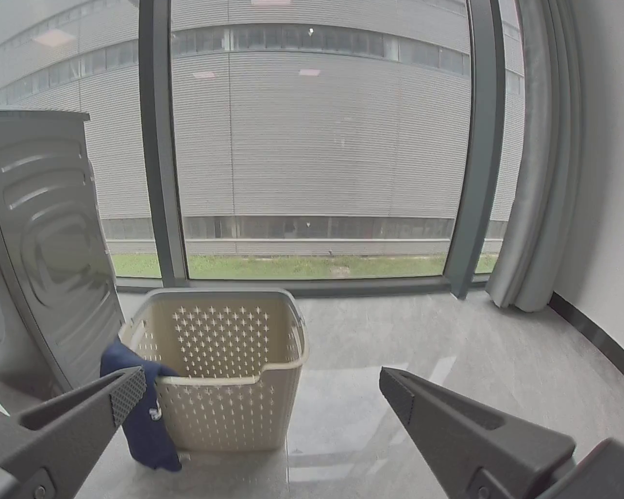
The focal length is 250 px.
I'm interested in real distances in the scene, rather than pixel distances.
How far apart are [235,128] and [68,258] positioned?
0.813 metres

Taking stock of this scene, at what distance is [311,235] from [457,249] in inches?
32.09

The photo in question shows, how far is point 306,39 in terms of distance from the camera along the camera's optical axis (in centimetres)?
87.6

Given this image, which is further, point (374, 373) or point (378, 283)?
point (378, 283)

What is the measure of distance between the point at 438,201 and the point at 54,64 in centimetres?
205.8

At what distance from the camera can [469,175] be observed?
1.210 metres

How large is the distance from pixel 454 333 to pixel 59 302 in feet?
4.735

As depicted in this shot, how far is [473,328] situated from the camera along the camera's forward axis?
109.6cm

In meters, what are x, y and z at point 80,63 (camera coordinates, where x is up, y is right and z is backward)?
(0.869, -0.995, -0.656)

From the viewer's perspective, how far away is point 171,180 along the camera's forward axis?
94.3cm

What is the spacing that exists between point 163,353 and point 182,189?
744mm

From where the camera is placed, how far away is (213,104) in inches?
35.89

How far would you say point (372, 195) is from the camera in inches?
47.45

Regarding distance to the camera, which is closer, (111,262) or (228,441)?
(228,441)

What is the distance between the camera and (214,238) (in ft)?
3.753

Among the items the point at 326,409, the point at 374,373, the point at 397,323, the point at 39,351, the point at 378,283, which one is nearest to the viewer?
the point at 39,351

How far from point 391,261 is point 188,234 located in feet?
3.456

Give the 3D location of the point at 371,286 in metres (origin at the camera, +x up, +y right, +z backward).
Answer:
(-0.190, 0.308, -1.314)

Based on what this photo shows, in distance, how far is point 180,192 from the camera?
1.029m

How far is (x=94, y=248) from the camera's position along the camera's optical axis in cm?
59.7

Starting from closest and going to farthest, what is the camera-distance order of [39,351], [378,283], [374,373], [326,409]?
[39,351], [326,409], [374,373], [378,283]

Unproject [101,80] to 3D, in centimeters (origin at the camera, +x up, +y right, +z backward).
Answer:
(76.6, -88.8, -72.5)

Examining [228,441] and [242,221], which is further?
[242,221]
